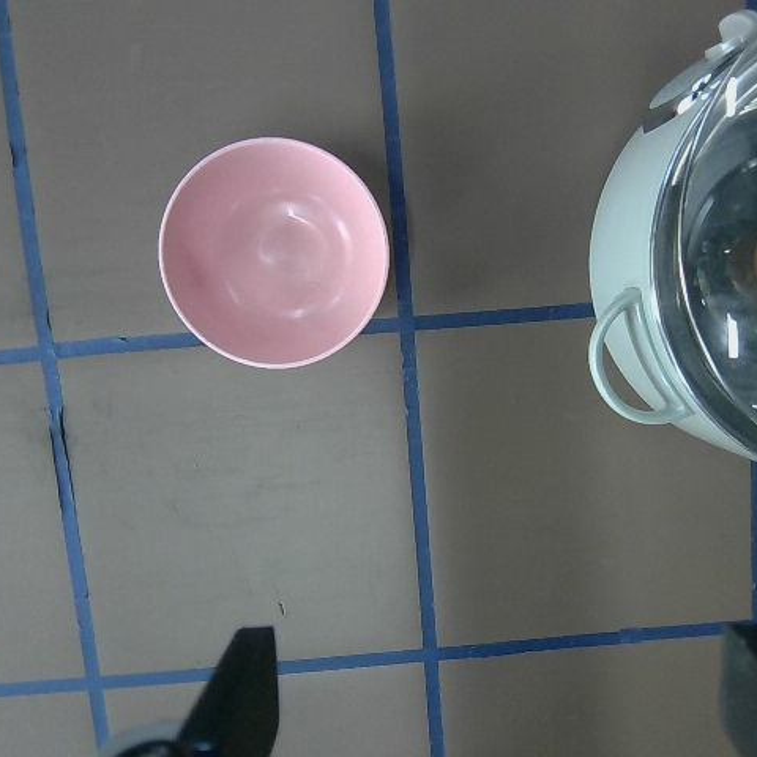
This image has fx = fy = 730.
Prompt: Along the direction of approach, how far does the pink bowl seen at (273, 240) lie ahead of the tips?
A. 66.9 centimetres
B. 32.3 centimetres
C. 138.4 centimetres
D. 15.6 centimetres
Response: B

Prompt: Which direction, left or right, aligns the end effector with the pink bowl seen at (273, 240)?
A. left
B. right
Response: A

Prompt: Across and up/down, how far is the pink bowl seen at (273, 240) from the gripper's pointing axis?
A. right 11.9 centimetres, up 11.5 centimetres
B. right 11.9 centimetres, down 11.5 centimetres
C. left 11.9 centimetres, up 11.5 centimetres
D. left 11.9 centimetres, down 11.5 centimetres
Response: C

